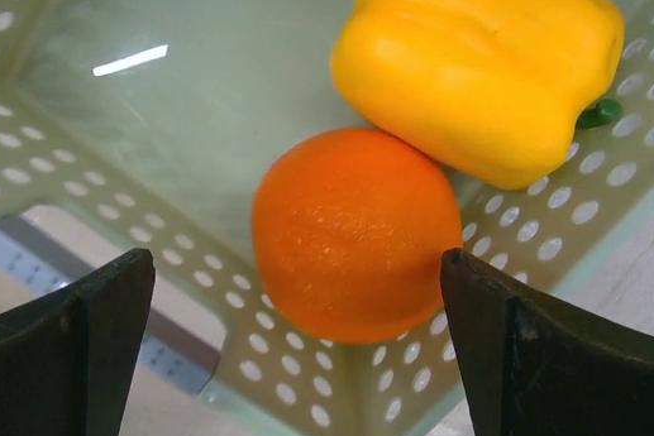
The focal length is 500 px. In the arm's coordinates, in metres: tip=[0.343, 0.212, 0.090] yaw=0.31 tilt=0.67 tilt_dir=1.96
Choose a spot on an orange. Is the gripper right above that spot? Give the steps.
Orange: at (358, 216)
Spot straight below the gripper: (298, 251)
Gap right in the image: about 0.019 m
Gap up in the image: about 0.012 m
Image right, in the arm's axes = (cos(yaw), sin(yaw)) = (cos(0.31), sin(0.31)) = (0.952, 0.305)
Image up, in the arm's axes = (-sin(yaw), cos(yaw)) = (-0.305, 0.952)
Move = gap right * image right + gap up * image up = 0.019 * (0.952, 0.305) + 0.012 * (-0.305, 0.952) = (0.014, 0.017) m
New position = tip + move = (0.343, 0.212) + (0.014, 0.017) = (0.357, 0.229) m
Distance to move = sqrt(0.014^2 + 0.017^2) = 0.022 m
Lined up (within 0.02 m)? 0.022 >= 0.02, so no
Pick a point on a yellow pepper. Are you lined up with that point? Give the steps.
Yellow pepper: at (473, 49)
Spot straight below the gripper: (298, 251)
Gap right in the image: about 0.050 m
Gap up in the image: about 0.061 m
Image right, in the arm's axes = (cos(yaw), sin(yaw)) = (cos(0.31), sin(0.31)) = (0.952, 0.305)
Image up, in the arm's axes = (-sin(yaw), cos(yaw)) = (-0.305, 0.952)
Move = gap right * image right + gap up * image up = 0.050 * (0.952, 0.305) + 0.061 * (-0.305, 0.952) = (0.029, 0.073) m
New position = tip + move = (0.343, 0.212) + (0.029, 0.073) = (0.372, 0.285) m
Distance to move = sqrt(0.029^2 + 0.073^2) = 0.079 m
Lined up (within 0.02 m)? 0.079 >= 0.02, so no
